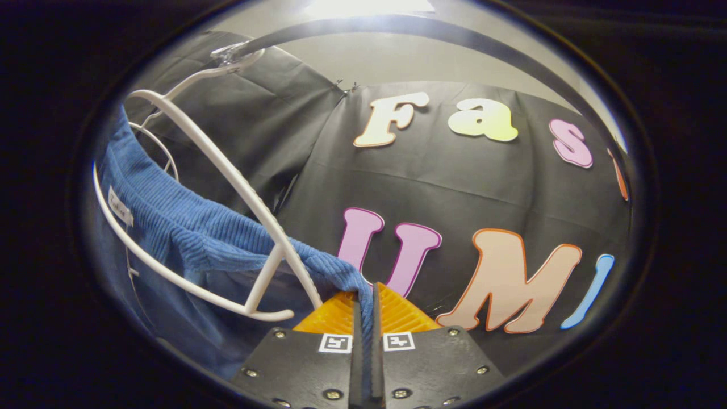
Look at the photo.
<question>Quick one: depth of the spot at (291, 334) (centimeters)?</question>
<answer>about 6.2 centimeters</answer>
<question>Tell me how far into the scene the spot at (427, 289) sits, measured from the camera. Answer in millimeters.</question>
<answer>about 382 millimeters</answer>
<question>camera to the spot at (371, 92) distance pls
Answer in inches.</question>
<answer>about 30.7 inches</answer>
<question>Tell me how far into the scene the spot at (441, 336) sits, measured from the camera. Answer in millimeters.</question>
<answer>about 57 millimeters</answer>
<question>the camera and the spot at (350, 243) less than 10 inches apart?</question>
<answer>nope</answer>
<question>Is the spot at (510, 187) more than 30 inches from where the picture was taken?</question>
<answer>nope</answer>
